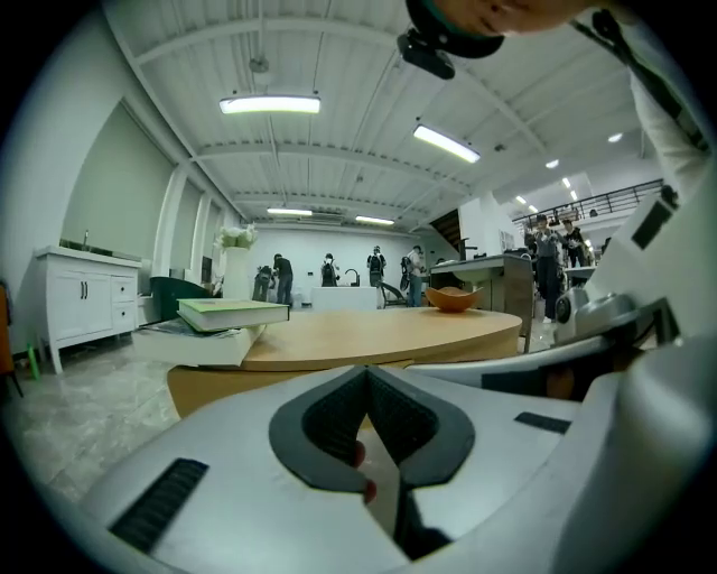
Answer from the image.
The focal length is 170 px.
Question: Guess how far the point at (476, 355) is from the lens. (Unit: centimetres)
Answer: ~32.1 centimetres.

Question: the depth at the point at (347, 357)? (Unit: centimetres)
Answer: ~23.5 centimetres.

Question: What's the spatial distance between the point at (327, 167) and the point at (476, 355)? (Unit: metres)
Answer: ~3.683 metres.

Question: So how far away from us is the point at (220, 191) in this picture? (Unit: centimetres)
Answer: ~271.1 centimetres.

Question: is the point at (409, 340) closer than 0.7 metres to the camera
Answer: Yes.

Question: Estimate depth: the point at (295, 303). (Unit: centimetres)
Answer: ~464.7 centimetres.

